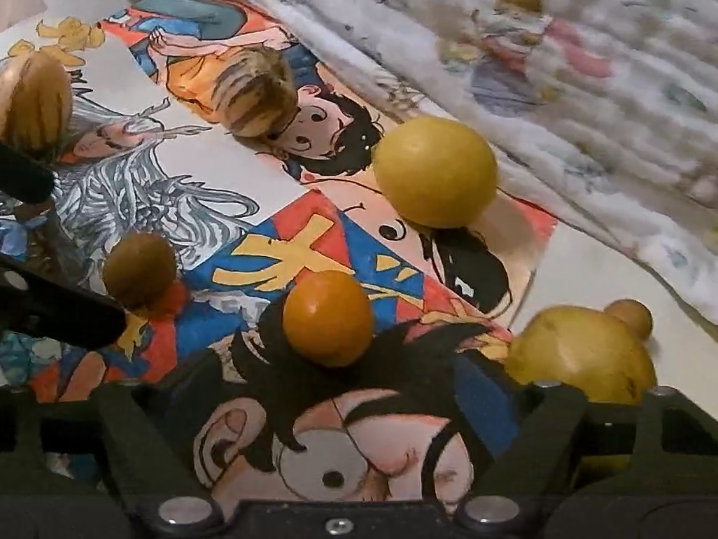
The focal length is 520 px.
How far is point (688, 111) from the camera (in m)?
0.222
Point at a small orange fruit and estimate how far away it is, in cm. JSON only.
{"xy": [327, 318], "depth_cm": 18.3}
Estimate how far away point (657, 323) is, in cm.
24.6
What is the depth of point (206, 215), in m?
0.245
